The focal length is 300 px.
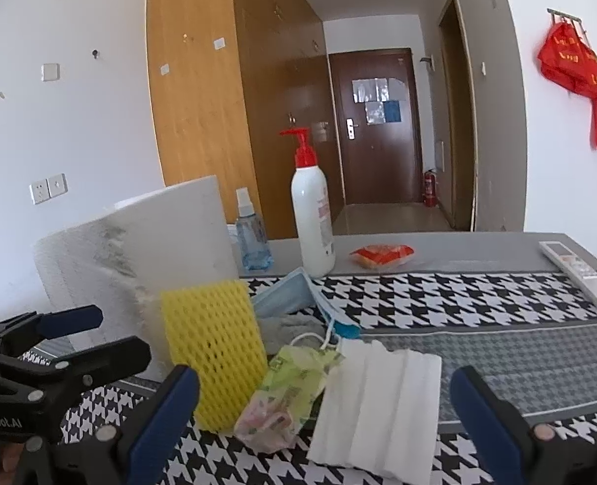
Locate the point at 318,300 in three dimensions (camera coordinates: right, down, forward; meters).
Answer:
(0.019, 0.055, 0.286)

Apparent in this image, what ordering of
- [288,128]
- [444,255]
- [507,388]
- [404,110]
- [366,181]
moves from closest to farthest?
[507,388], [444,255], [288,128], [404,110], [366,181]

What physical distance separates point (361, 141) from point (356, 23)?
162.8cm

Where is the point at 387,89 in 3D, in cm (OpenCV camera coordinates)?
(103.7, -192.4, 328.2)

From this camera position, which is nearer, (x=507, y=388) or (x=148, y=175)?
(x=507, y=388)

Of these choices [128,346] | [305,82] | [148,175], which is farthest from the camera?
[305,82]

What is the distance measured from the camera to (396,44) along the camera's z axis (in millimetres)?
3031

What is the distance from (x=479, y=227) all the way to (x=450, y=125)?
1.143 m

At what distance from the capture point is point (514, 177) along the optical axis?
1152 millimetres

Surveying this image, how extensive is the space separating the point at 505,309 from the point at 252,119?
1443 mm

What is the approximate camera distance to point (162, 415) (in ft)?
0.239

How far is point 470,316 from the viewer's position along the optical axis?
267 millimetres

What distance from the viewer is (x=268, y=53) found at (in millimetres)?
1608

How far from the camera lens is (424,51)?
2936 millimetres

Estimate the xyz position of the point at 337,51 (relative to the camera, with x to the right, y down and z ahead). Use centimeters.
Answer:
(42.2, -244.0, 326.6)

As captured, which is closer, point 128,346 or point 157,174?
point 128,346

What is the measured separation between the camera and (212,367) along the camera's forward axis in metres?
0.199

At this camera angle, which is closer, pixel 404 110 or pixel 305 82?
pixel 305 82

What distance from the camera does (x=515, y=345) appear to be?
0.691 feet

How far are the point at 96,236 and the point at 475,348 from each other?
1.102 ft

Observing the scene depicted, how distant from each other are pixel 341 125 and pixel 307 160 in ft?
11.647

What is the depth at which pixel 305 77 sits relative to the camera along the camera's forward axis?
7.786 feet

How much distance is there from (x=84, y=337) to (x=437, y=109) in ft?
11.355
